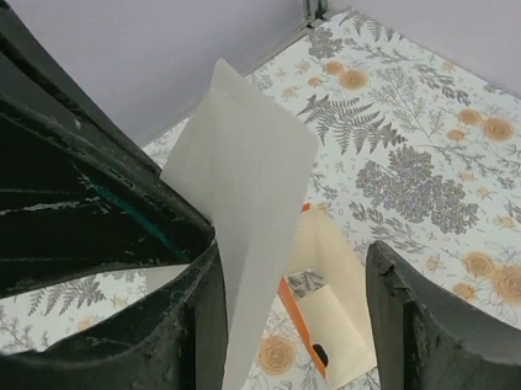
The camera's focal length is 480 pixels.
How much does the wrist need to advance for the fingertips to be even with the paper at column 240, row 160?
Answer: 0.3 in
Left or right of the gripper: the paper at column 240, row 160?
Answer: Left
